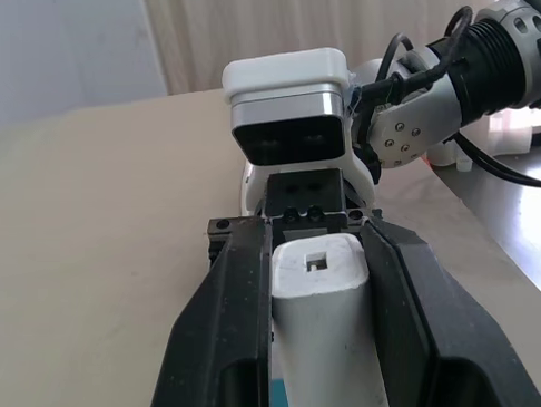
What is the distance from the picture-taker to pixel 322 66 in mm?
155

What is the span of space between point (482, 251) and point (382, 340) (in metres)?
0.186

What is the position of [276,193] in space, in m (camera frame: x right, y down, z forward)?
(0.003, -0.004, 0.196)

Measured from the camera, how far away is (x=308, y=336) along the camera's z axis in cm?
8.6

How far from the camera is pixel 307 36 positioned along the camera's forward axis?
5.113 feet

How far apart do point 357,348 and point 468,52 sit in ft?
0.735

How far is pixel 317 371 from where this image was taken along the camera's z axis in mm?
89

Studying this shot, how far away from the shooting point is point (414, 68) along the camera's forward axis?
10.18 inches

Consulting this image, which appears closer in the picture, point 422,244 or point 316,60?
point 422,244

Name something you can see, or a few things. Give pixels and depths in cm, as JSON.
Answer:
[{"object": "white charger", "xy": [323, 322], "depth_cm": 8.4}]

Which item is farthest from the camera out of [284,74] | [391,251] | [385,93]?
[385,93]

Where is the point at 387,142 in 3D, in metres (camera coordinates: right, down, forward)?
(0.068, -0.035, 0.251)

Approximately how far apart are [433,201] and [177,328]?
0.260 meters

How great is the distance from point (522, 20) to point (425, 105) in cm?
7.4

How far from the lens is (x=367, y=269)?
0.089m

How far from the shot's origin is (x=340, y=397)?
0.090 metres

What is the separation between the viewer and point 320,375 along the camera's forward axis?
8.9 centimetres

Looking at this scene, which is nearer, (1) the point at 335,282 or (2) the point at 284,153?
(1) the point at 335,282
